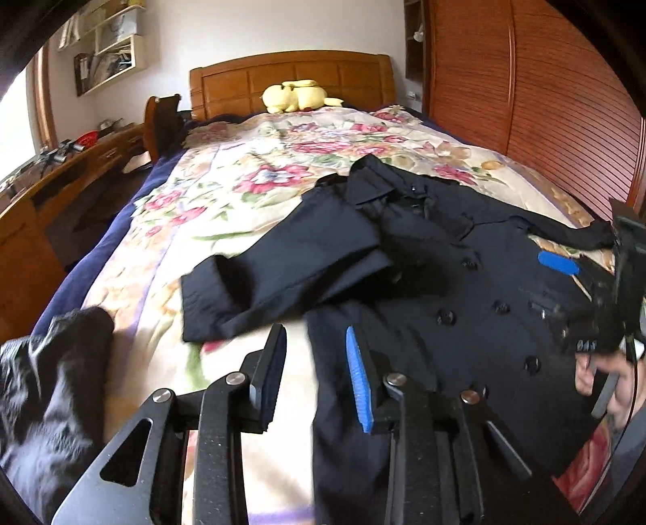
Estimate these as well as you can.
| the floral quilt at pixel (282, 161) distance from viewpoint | 70 centimetres |
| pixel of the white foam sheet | can't see any white foam sheet |
